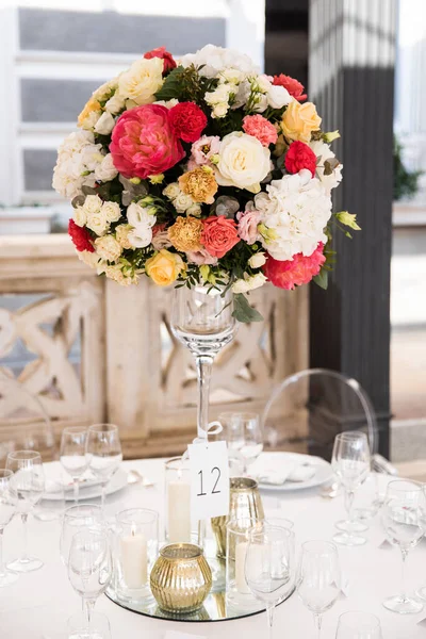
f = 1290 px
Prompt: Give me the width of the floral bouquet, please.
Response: 0.50 m

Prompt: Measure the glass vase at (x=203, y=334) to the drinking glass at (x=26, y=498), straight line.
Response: 0.45 m

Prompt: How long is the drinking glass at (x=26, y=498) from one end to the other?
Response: 0.22 m

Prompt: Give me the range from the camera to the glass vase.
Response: 2.30 m

